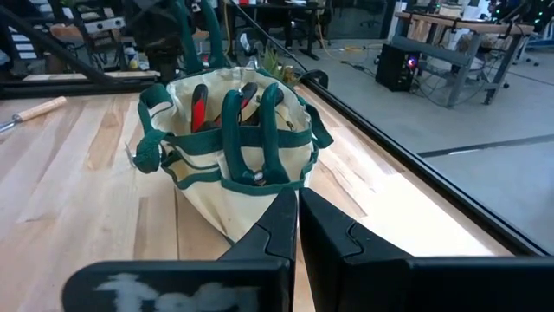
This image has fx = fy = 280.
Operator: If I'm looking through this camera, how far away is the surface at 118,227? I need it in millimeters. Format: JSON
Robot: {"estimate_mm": 338}
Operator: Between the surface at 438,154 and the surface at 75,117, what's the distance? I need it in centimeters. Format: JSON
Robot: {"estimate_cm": 222.2}
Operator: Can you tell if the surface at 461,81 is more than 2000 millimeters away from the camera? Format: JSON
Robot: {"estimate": true}
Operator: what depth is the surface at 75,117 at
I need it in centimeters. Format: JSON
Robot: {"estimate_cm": 54.6}
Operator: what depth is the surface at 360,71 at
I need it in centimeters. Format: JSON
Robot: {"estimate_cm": 373.5}
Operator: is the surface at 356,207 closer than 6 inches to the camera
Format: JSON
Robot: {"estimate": false}
